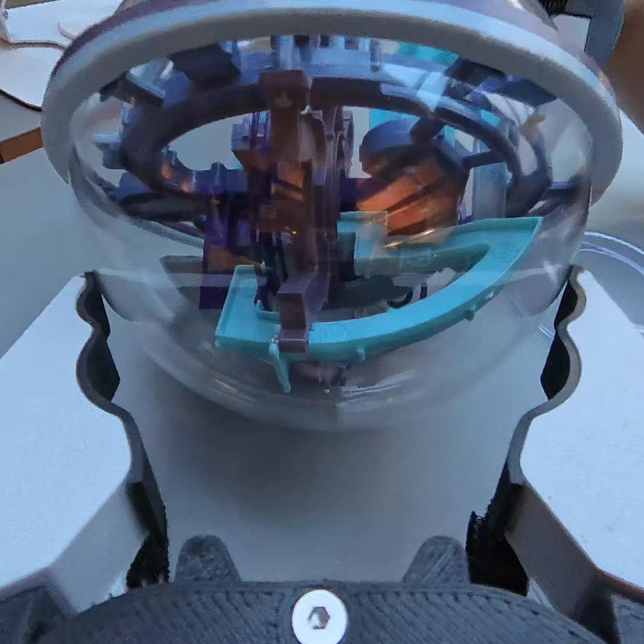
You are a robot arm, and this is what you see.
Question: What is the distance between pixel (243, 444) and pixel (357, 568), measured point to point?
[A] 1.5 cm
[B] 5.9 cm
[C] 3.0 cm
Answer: [B]

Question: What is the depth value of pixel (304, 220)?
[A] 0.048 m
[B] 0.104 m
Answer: [B]

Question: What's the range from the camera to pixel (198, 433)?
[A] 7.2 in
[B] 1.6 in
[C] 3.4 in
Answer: [A]

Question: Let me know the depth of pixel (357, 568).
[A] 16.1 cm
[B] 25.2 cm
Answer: [A]

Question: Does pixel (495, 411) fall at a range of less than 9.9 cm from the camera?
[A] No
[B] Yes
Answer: [A]

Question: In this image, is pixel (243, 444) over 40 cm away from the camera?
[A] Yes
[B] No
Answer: [B]

